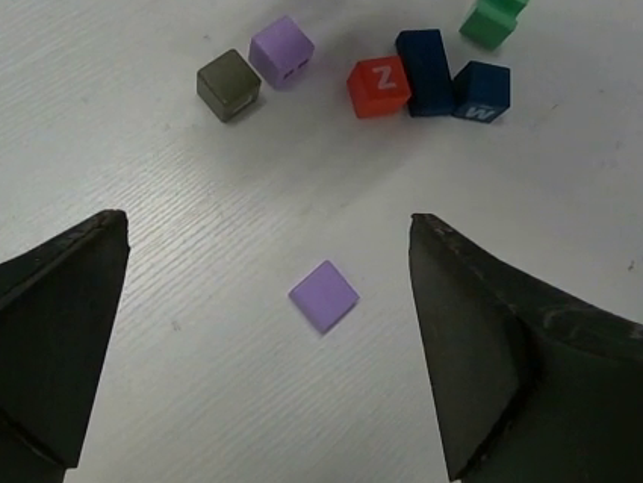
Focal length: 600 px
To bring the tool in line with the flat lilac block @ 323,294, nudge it right.
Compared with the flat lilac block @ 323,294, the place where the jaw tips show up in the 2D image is higher.
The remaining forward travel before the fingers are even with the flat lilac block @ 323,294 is 3.1 in.
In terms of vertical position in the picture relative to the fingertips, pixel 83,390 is further down.
